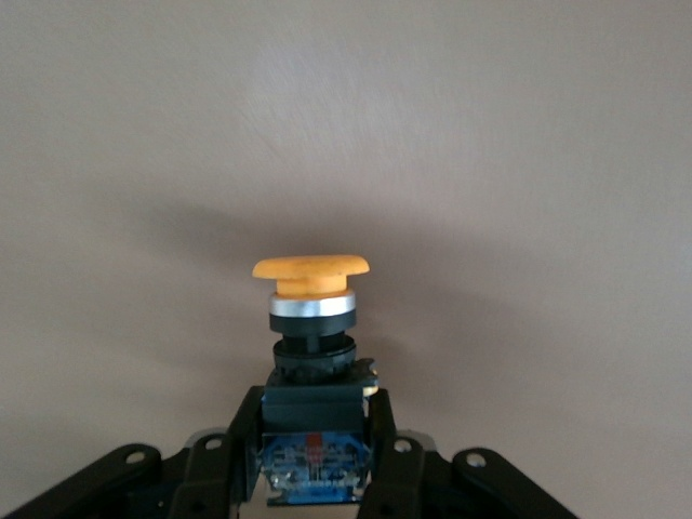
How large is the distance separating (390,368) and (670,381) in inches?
5.69

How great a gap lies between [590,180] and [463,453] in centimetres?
14.7

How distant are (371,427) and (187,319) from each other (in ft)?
0.399

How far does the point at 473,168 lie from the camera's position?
194 mm

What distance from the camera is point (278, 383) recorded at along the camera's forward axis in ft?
0.455

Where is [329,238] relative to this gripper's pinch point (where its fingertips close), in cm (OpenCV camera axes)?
(0.1, -7.1, 3.7)

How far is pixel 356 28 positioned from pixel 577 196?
0.127 metres

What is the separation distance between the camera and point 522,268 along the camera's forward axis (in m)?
0.203

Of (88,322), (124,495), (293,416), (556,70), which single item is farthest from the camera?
(88,322)

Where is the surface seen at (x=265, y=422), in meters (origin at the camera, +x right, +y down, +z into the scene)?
(-0.027, 0.052, 0.134)

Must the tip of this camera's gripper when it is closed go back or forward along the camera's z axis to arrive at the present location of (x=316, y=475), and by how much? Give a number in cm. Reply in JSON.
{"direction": "back", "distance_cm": 2.9}

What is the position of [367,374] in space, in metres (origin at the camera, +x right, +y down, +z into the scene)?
(0.006, 0.039, 0.144)

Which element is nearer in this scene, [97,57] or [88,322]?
[97,57]

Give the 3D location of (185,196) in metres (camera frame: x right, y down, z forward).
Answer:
(-0.078, -0.031, 0.198)

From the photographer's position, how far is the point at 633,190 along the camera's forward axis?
0.195m

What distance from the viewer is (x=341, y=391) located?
13.4 cm

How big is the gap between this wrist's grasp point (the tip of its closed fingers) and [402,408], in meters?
0.070

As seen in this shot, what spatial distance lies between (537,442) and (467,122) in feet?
0.557

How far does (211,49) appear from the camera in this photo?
0.608ft

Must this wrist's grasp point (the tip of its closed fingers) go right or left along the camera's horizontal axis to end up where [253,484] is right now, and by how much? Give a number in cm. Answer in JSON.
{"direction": "left", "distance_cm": 1.9}

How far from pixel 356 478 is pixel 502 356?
0.361ft

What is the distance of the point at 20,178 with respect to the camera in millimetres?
198

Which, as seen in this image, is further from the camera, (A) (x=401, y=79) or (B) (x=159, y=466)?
(A) (x=401, y=79)

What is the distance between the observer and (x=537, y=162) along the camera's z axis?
0.632ft

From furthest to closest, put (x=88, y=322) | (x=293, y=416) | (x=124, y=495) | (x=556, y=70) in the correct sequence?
1. (x=88, y=322)
2. (x=556, y=70)
3. (x=293, y=416)
4. (x=124, y=495)

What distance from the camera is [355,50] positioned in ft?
0.605

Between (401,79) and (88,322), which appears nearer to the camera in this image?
(401,79)
